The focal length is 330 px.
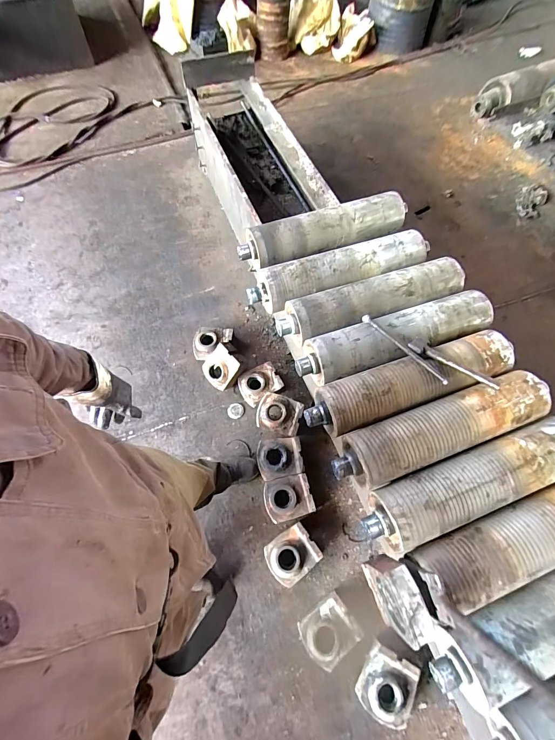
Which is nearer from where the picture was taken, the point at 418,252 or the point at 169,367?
the point at 418,252

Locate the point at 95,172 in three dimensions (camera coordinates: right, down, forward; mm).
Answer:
(-1057, -1151, 1941)

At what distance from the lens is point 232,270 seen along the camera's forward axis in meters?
1.795

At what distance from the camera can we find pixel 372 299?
1.101m

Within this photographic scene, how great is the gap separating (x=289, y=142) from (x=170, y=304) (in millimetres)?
967

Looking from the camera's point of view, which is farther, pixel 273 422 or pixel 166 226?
pixel 166 226

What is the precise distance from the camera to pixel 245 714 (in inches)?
44.22

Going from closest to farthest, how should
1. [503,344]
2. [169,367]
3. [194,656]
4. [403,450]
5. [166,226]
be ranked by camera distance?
[194,656] → [403,450] → [503,344] → [169,367] → [166,226]

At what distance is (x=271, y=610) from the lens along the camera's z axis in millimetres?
1244

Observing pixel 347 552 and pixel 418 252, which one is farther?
pixel 347 552

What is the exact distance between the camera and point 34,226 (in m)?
1.830

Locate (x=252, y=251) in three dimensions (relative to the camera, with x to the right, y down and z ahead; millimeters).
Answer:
(-92, -443, 1248)

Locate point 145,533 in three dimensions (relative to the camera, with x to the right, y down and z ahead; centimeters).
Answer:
(-12.0, 14.9, 30.4)

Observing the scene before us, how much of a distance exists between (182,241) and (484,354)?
156.7 centimetres

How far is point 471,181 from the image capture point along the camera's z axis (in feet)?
7.320

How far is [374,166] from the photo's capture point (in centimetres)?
211.1

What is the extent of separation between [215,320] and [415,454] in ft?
3.932

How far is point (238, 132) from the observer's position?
176.2cm

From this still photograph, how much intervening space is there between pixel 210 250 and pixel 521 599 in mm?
1847

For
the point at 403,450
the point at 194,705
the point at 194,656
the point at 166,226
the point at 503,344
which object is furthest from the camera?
the point at 166,226

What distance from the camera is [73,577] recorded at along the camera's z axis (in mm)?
200

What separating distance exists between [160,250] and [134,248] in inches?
5.85

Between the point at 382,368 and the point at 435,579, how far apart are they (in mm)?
544
